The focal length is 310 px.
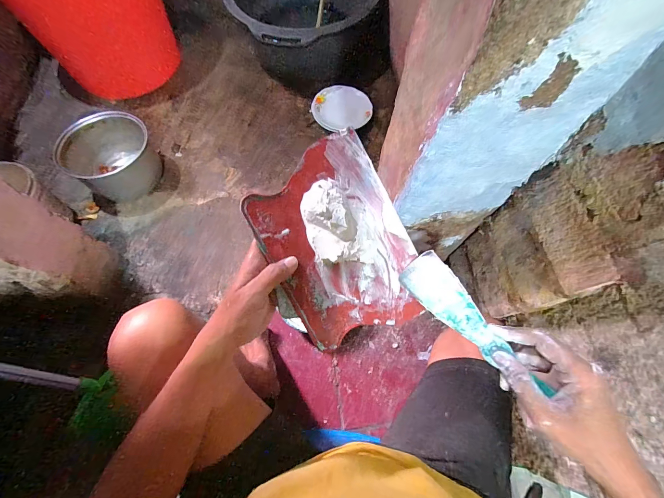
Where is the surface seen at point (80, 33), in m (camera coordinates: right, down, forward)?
(-0.798, -0.682, 0.987)

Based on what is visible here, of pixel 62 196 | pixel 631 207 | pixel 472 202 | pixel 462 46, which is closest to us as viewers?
pixel 462 46

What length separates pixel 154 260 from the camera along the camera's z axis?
86.7 centimetres

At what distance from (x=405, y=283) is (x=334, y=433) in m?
0.546

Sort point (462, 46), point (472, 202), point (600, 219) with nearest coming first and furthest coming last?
point (462, 46) → point (600, 219) → point (472, 202)

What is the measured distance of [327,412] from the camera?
725mm

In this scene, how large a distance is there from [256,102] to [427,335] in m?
0.996

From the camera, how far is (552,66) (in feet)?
0.901

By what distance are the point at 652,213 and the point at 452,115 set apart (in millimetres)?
217

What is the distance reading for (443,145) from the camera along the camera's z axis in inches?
14.65

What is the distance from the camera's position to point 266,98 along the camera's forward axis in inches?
45.98

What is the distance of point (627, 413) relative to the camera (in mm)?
414

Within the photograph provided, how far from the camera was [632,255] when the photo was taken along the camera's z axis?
1.079 feet

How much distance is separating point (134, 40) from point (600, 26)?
140.1 centimetres

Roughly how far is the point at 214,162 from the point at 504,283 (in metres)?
0.927

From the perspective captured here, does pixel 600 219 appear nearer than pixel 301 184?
No

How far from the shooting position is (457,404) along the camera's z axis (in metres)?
0.511

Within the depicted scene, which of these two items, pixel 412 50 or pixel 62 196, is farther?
pixel 62 196

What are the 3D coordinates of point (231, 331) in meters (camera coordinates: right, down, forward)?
(-0.096, 0.079, 0.296)

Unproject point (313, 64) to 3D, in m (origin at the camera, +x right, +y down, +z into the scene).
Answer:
(-0.070, -0.688, 1.165)

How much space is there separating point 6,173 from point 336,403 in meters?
0.931

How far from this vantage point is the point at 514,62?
0.878 feet

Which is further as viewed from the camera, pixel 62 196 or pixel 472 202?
pixel 62 196
